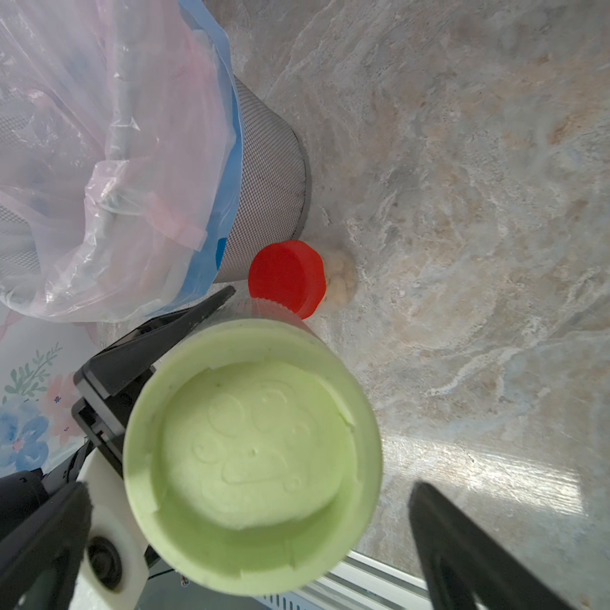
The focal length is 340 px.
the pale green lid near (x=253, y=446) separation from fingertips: 1.4 centimeters.
